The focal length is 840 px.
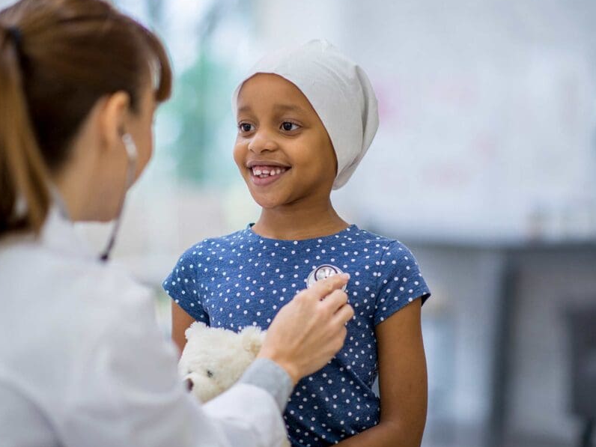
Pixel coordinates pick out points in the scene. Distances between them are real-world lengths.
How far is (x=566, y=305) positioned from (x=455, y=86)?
1.51 metres

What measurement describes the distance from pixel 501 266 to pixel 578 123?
43.5 inches

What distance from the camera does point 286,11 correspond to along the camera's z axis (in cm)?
532

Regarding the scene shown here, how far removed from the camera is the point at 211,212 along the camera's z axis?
16.2 feet

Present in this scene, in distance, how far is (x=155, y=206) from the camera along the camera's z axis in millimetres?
4842

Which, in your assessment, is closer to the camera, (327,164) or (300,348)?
(300,348)

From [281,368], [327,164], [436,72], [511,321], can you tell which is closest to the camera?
[281,368]

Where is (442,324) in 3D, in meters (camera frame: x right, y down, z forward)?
(0.84, 0.58, 4.87)

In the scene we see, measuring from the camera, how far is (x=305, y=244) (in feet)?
4.33

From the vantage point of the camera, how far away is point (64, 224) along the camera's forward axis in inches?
38.4

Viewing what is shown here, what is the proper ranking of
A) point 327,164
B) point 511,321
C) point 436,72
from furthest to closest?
1. point 436,72
2. point 511,321
3. point 327,164

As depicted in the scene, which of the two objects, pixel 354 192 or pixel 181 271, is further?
pixel 354 192

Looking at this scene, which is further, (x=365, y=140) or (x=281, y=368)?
(x=365, y=140)

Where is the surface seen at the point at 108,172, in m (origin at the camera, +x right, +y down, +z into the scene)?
(-0.23, -0.06, 1.02)

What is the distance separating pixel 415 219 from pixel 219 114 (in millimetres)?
1364

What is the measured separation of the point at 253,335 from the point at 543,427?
3906mm

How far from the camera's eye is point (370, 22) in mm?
5305

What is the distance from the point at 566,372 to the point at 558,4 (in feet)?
6.61

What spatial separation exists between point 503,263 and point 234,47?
7.35 feet

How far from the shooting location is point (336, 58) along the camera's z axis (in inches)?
52.6

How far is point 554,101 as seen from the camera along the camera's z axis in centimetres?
462

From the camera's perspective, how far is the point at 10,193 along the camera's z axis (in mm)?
933

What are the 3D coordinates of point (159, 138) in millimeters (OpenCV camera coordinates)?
(-824, -506, 4950)
